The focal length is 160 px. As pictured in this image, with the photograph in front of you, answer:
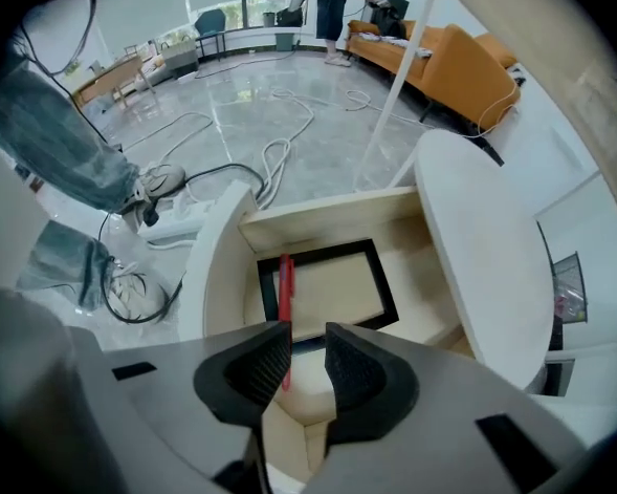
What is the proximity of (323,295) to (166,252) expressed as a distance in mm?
343

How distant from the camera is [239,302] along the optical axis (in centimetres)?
15.8

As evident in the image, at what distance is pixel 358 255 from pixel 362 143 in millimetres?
451

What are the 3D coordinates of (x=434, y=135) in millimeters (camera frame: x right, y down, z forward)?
(195, -171, 177)

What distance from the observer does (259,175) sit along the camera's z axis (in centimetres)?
35.9

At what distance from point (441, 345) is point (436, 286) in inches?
3.48

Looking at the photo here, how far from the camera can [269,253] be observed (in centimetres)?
19.2

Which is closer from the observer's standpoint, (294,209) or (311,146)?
(294,209)

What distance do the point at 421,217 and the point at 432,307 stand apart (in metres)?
0.149

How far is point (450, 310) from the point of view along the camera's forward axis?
0.608ft

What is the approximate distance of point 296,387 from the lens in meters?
0.148

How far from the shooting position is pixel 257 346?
6.9 centimetres

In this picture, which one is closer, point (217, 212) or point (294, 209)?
point (217, 212)

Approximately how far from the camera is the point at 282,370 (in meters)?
0.091

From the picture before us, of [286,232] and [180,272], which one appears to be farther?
[180,272]

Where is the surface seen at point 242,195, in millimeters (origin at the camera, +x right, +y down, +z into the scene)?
(-54, -42, 121)

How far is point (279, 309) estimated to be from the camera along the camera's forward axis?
16.5 cm
